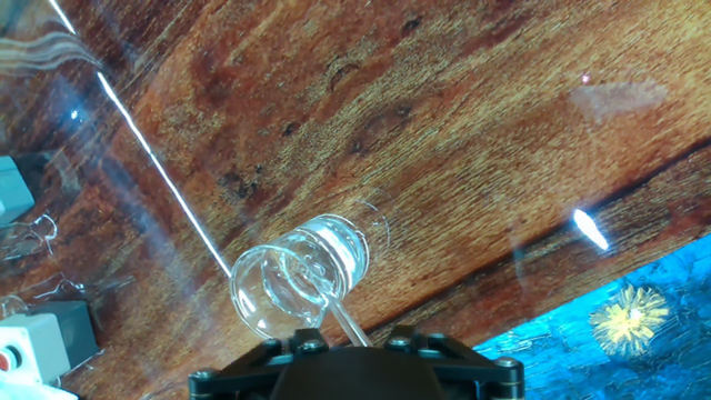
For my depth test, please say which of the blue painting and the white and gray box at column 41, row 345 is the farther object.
The white and gray box.
